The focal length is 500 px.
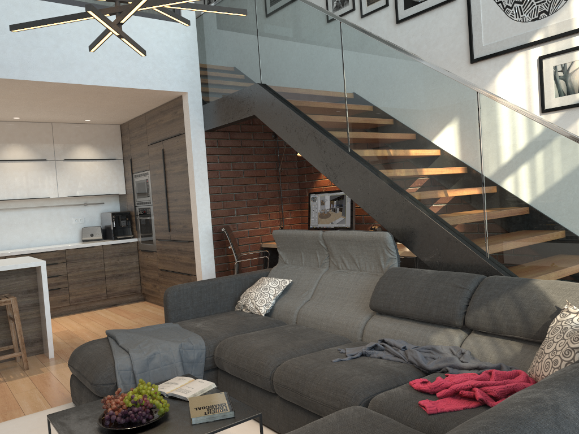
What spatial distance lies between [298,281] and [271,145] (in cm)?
240

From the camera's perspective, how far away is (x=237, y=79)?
15.6ft

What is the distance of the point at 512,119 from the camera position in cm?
264

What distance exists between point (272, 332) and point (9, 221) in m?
4.69

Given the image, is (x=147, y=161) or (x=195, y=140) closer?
(x=195, y=140)

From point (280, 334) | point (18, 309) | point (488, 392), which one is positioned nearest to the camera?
point (488, 392)

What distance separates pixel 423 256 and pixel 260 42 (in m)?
2.45

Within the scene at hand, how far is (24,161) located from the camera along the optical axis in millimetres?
6112

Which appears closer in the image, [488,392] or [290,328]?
[488,392]

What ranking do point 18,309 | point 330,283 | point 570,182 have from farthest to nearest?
1. point 18,309
2. point 330,283
3. point 570,182

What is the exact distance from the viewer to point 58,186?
6341mm

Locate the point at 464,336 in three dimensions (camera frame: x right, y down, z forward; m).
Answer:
(0.88, 0.60, 2.53)

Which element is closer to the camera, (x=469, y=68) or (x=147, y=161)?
(x=469, y=68)

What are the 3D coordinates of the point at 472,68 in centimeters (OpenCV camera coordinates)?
(149, -121, 407)

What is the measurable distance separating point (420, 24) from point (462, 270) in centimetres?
253

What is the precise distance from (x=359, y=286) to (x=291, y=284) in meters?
0.70

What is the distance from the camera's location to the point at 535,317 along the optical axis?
223 cm

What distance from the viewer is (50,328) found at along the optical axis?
14.3 feet

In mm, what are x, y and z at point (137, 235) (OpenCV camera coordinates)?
(-2011, 251, 6643)

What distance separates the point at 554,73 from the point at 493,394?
2611mm

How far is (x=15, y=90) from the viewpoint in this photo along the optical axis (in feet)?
15.1

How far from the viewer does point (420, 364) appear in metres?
2.34

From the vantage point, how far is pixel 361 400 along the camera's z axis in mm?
2112
